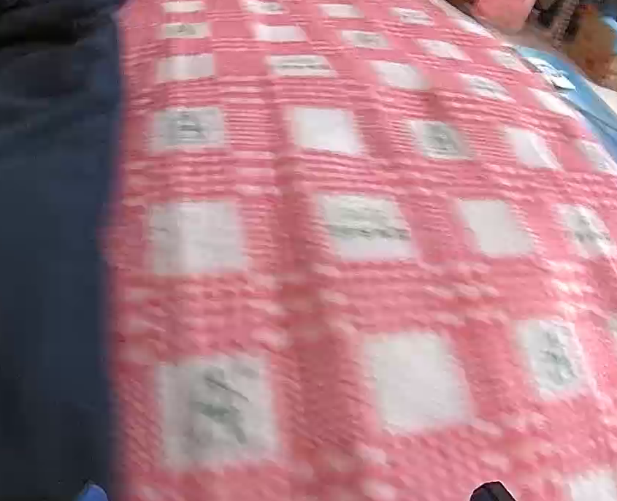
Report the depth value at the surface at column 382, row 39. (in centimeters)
39.0

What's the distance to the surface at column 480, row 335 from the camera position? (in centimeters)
19.4

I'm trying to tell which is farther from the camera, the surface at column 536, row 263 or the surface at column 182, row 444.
surface at column 536, row 263

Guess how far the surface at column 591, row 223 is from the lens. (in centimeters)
27.0

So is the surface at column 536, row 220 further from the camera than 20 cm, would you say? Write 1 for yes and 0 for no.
1

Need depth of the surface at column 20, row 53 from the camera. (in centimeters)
24.5

